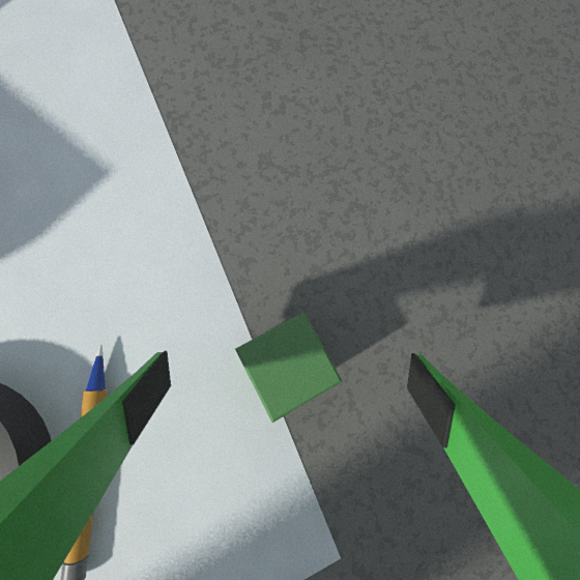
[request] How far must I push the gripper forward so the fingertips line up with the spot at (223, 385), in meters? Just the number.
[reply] 0.034
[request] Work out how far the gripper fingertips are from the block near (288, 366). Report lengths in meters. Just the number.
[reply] 0.011
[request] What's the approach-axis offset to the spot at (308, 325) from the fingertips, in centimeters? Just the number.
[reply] 1.9
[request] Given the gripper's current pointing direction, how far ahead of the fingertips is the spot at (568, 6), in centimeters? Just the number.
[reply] 19.3
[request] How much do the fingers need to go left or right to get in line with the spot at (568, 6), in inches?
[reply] right 9.0
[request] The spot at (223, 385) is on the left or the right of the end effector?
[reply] left
